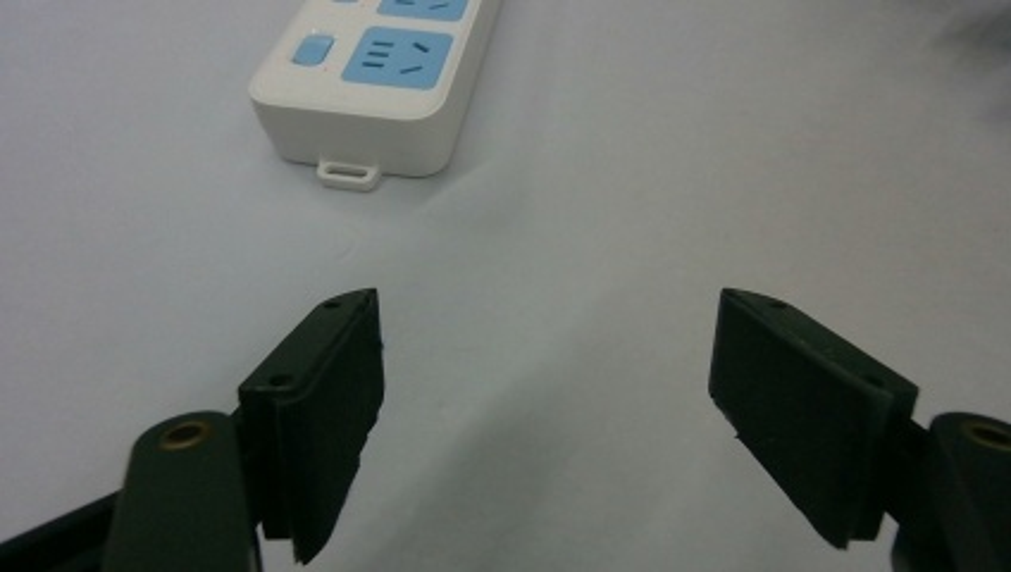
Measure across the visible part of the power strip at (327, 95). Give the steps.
Physical span ≈ 7.7 cm
Endpoints: (251, 95), (468, 95)
Span in the image = 468 − 251 = 217 px
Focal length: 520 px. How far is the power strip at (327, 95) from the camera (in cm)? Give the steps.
Depth = focal length × physical span ÷ span in the image = 520 × 7.7 ÷ 217 = 18.5 cm
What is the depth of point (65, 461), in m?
0.141
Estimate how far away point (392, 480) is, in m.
0.140
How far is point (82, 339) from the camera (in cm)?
16.1
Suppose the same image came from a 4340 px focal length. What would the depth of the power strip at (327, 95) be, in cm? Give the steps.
Depth = focal length × physical span ÷ span in the image = 4340 × 7.7 ÷ 217 = 154.0 cm
